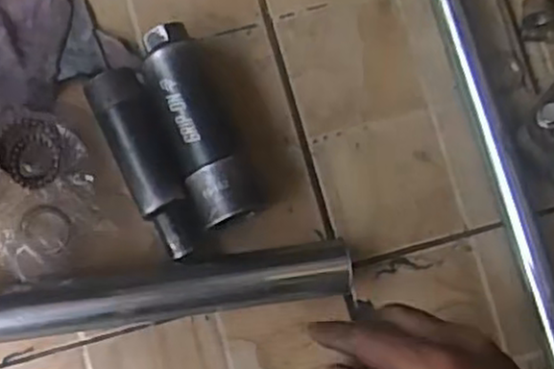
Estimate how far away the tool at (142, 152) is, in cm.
52.5
